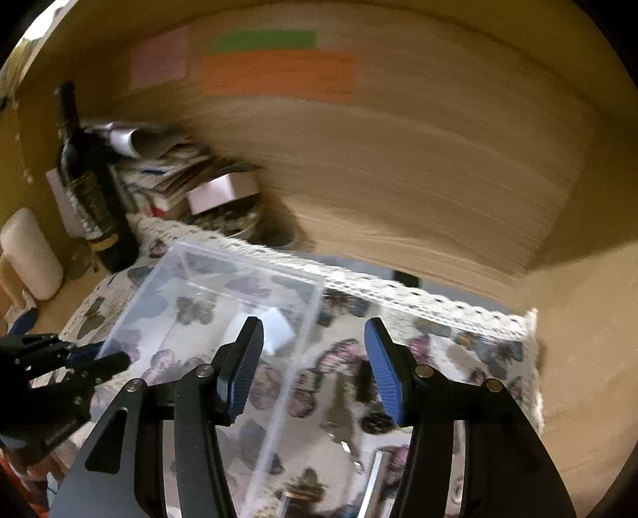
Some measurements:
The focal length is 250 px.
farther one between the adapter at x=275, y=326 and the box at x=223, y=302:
the box
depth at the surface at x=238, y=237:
0.300 m
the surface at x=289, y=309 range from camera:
0.272 m
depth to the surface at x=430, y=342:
0.256 m
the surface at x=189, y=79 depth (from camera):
0.243 m
